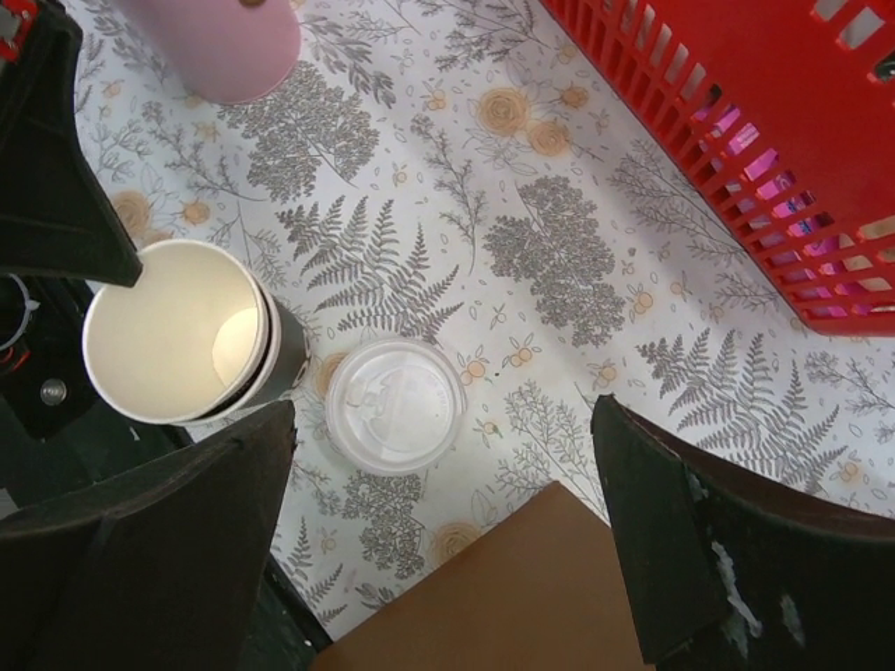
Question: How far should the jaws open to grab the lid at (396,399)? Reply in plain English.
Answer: The physical width of the lid at (396,399) comes out to 9.0 cm.

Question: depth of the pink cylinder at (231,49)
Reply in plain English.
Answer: From the viewpoint of this photo, the pink cylinder at (231,49) is 37.5 cm away.

